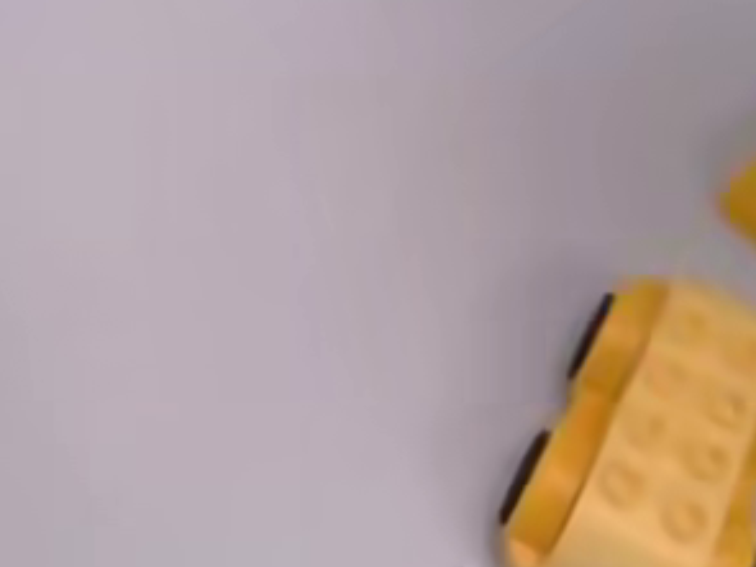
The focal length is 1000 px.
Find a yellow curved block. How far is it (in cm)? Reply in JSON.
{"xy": [626, 519], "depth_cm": 23.3}
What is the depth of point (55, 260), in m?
0.312
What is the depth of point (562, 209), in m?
0.324
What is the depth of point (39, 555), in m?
0.265
